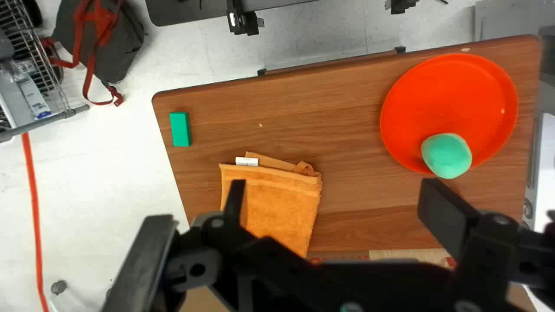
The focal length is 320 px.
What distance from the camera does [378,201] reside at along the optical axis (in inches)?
22.36

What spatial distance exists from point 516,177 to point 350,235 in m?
0.288

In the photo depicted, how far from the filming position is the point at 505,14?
35.90 inches

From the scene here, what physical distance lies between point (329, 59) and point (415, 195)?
2.745 feet

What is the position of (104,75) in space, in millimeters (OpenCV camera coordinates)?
(-711, -333, 1296)

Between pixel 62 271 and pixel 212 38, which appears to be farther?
pixel 62 271

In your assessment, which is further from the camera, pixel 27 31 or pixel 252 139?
pixel 27 31

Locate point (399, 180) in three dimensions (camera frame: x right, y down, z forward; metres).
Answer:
(0.207, 0.040, 0.545)

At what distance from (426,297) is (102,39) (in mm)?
1421

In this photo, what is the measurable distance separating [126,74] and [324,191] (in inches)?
46.03

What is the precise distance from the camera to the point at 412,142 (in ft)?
1.679

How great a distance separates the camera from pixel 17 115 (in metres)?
1.305

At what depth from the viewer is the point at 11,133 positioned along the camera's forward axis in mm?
1264

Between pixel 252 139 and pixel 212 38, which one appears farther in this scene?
pixel 212 38

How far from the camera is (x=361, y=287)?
0.276 feet

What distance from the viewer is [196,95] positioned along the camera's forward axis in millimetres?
543

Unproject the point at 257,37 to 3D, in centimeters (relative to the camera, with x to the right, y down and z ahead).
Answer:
(-8.6, -48.1, 127.1)

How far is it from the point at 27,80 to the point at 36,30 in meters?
0.211

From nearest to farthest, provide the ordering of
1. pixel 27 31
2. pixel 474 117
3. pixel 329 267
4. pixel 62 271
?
pixel 329 267
pixel 474 117
pixel 27 31
pixel 62 271

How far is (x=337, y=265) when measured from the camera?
95 millimetres

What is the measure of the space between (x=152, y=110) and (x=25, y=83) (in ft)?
1.660

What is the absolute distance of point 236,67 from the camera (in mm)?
1330

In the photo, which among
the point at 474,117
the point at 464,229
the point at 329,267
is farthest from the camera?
the point at 474,117
